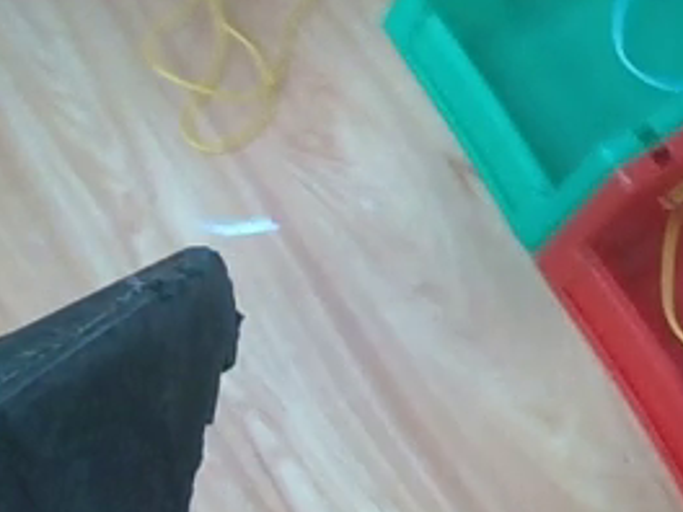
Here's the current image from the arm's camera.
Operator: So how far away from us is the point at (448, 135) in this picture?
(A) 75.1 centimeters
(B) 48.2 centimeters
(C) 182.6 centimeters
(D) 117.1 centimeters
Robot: B
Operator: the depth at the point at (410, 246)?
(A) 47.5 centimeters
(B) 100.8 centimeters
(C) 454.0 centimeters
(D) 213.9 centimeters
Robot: A
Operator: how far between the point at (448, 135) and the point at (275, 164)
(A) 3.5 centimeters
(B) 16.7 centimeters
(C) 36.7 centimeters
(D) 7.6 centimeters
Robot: D
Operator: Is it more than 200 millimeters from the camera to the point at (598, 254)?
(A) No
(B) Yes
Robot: B
